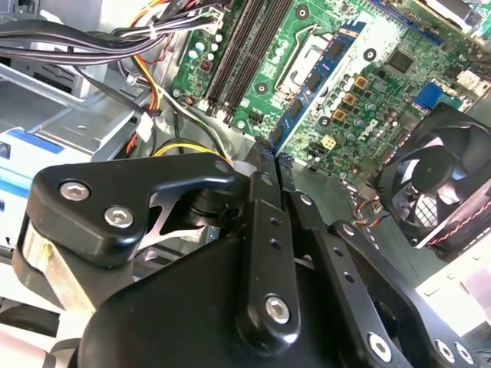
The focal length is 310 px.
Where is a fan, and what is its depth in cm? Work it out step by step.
Location: (437, 185)
Edge pixels: (396, 221), (477, 122)
Size in the image = √((477 - 396)² + (221 - 122)²) = 128 px
True size ≈ 9.2 cm
Depth = focal length × true size / size in the image = 310 × 9.2 / 128 = 22.3 cm
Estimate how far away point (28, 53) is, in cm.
19.1
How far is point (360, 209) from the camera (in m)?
0.323
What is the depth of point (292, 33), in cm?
27.3
